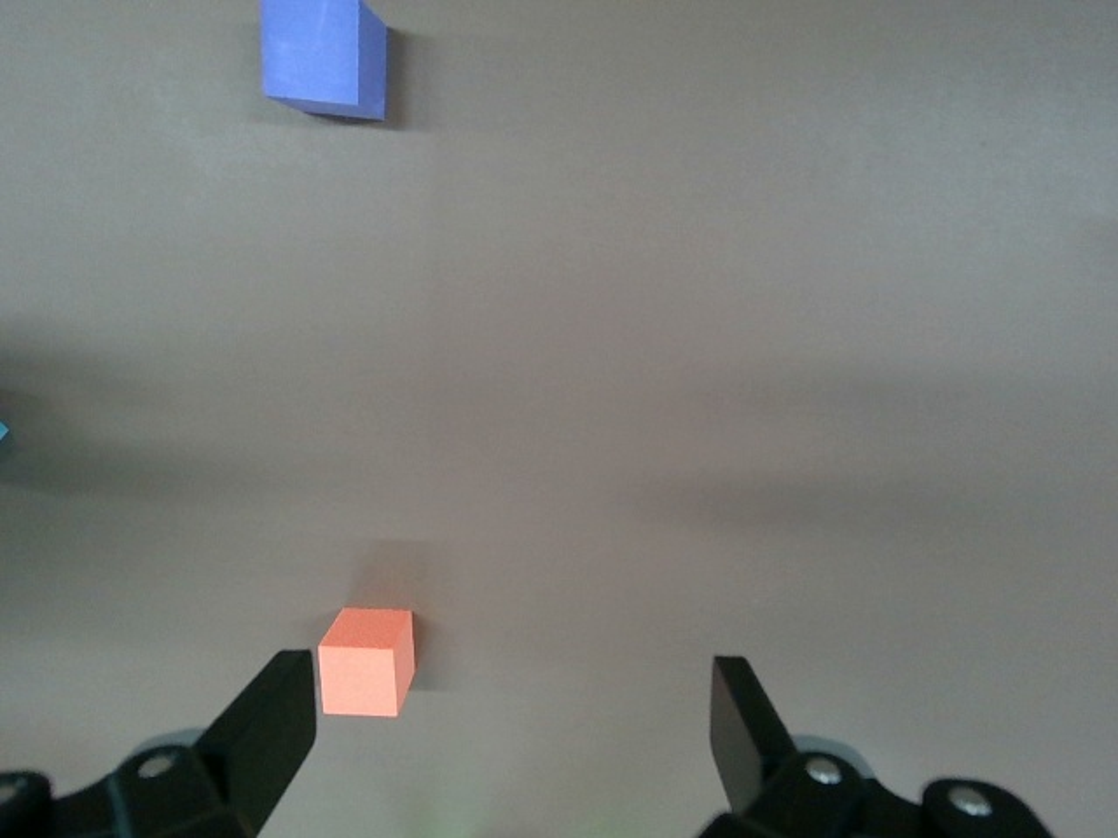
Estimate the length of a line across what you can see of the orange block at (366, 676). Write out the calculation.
True size ≈ 8.6 cm
Edge pixels: (366, 608), (366, 716)
Apparent size = 716 − 608 = 108 px
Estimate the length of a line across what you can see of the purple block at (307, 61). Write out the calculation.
True size ≈ 8.0 cm
Edge pixels: (261, 61), (388, 61)
Apparent size = 388 − 261 = 127 px
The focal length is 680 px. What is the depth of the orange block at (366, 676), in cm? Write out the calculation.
Depth = focal length × true size ÷ apparent size = 680 × 8.6 ÷ 108 = 54.1 cm
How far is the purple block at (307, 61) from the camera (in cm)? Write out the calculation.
Depth = focal length × true size ÷ apparent size = 680 × 8.0 ÷ 127 = 42.8 cm
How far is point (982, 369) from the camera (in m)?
0.515
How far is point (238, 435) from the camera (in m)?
0.541
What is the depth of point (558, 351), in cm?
51.7
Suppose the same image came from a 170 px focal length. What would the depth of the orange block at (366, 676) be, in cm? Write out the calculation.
Depth = focal length × true size ÷ apparent size = 170 × 8.6 ÷ 108 = 13.5 cm
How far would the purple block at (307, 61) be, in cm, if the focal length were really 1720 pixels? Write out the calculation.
Depth = focal length × true size ÷ apparent size = 1720 × 8.0 ÷ 127 = 108.3 cm
